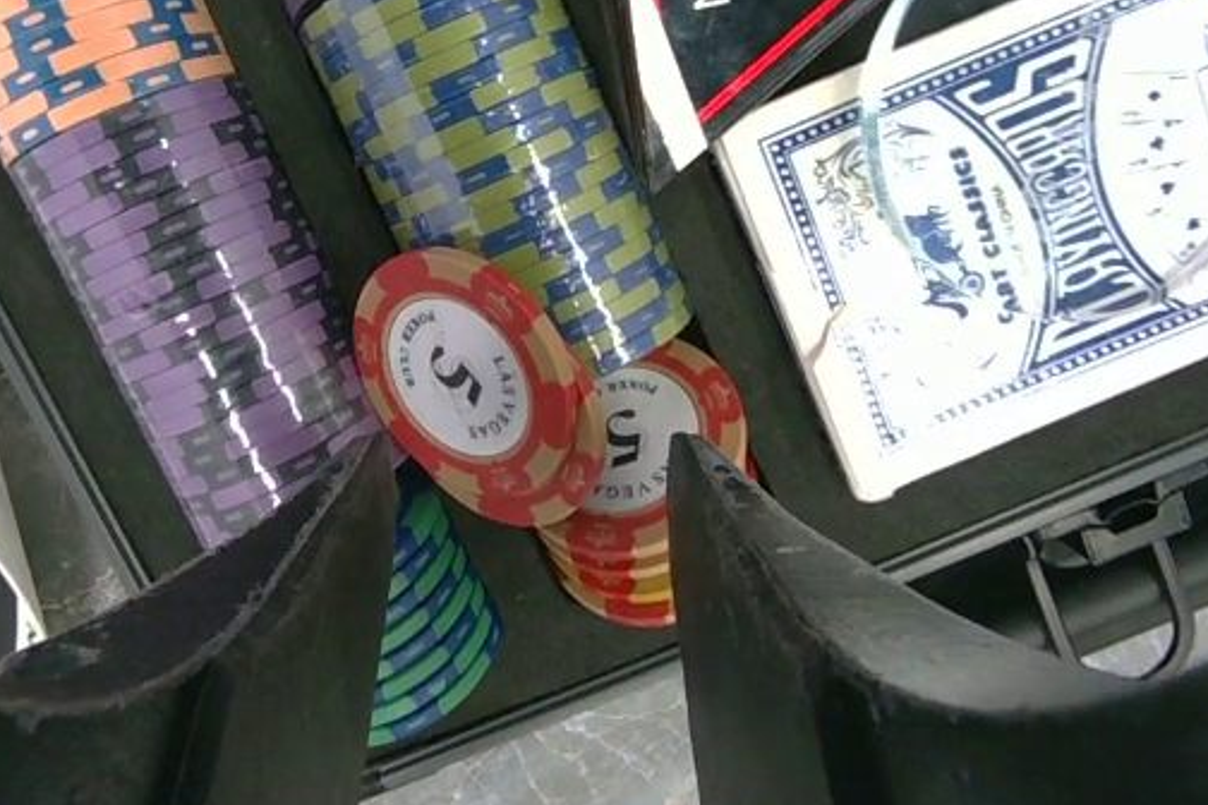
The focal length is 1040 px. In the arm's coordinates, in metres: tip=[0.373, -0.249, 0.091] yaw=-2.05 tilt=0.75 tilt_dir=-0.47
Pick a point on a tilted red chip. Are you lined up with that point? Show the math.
Tilted red chip: at (470, 382)
Going straight down, the gripper lands at: (530, 459)
Error right in the image ≈ -0.008 m
Error up in the image ≈ 0.011 m
Image right, in the arm's axes = (cos(yaw), sin(yaw)) = (cos(-2.05), sin(-2.05)) = (-0.461, -0.887)
Image up, in the arm's axes = (-sin(yaw), cos(yaw)) = (0.887, -0.461)
Move = error right · image right + error up · image up = -0.008 · (-0.461, -0.887) + 0.011 · (0.887, -0.461) = (0.013, 0.002) m
Goal = tip + move = (0.373, -0.249) + (0.013, 0.002) = (0.386, -0.247) m
Distance to move = √(0.013² + 0.002²) = 0.013 m
Lined up (within 0.02 m)? 0.013 < 0.02, so yes
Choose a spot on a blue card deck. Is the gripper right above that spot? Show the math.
Blue card deck: at (1046, 209)
Going straight down, the gripper lands at: (530, 459)
Error right in the image ≈ 0.079 m
Error up in the image ≈ 0.035 m
Image right, in the arm's axes = (cos(yaw), sin(yaw)) = (cos(-2.05), sin(-2.05)) = (-0.461, -0.887)
Image up, in the arm's axes = (-sin(yaw), cos(yaw)) = (0.887, -0.461)
Move = error right · image right + error up · image up = 0.079 · (-0.461, -0.887) + 0.035 · (0.887, -0.461) = (-0.005, -0.086) m
Goal = tip + move = (0.373, -0.249) + (-0.005, -0.086) = (0.368, -0.335) m
Distance to move = √((-0.005)² + (-0.086)²) = 0.086 m
Lined up (within 0.02 m)? 0.086 ≥ 0.02, so no
